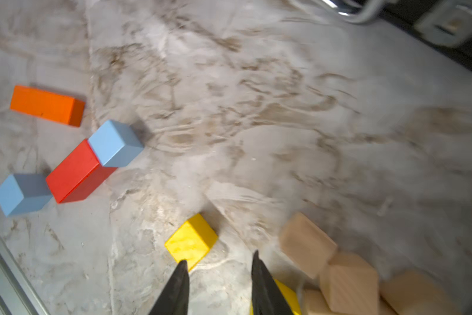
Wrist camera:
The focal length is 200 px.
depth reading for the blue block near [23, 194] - 19.9 cm
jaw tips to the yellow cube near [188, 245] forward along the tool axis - 5.1 cm
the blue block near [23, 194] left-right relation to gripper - left
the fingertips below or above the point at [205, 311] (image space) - above
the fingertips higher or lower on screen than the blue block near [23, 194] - lower
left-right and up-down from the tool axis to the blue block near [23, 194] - left: 20.0 cm, down: 3.2 cm
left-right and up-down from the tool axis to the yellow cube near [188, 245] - left: 2.7 cm, down: 4.2 cm
